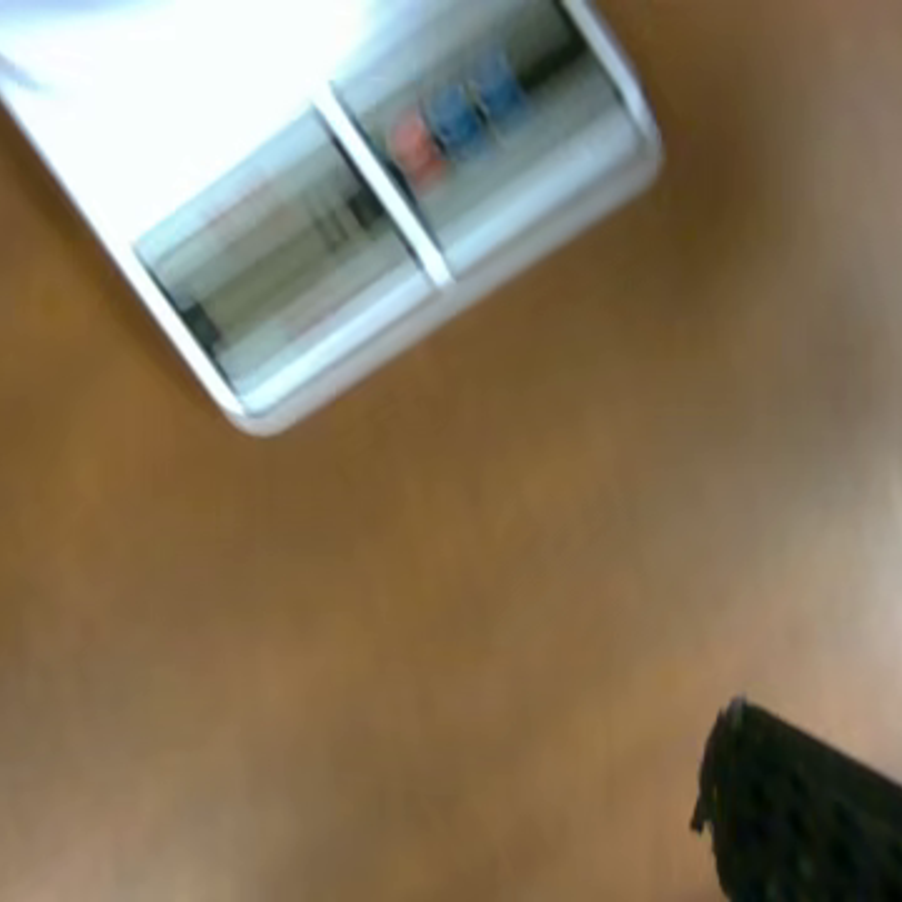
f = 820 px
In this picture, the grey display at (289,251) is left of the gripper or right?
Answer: Left, judging by the image.
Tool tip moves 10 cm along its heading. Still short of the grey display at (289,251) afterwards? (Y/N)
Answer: Y
